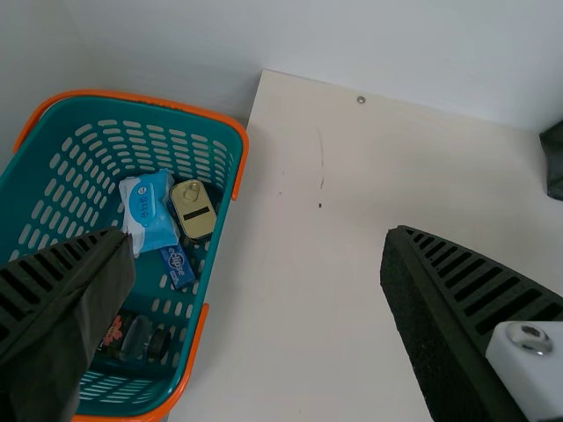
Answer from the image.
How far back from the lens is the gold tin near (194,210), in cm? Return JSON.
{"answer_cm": 55.9}

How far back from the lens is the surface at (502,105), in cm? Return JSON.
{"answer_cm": 55.1}

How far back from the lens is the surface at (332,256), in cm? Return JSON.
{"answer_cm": 45.9}

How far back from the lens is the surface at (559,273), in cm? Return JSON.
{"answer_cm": 48.7}

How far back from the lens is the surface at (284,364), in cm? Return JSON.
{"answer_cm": 40.0}

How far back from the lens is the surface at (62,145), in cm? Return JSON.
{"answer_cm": 45.9}

